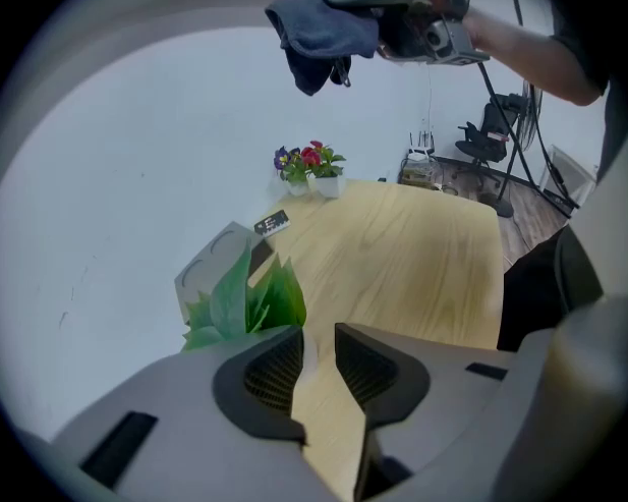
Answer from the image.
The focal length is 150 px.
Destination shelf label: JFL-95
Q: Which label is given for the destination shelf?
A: JFL-95
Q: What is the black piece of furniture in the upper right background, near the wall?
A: It is a black office chair.
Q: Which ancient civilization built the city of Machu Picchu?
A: The Inca civilization built Machu Picchu.
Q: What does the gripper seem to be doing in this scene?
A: It seems to be held over a table near some leaves, perhaps to handle or move an item there.
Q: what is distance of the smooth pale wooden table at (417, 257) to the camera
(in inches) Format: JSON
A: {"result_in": 10.1}
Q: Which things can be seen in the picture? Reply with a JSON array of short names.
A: ["table", "potted flowers", "green leaves", "gripper jaws", "office chair", "person's arm", "dark cloth", "wall", "cables"]
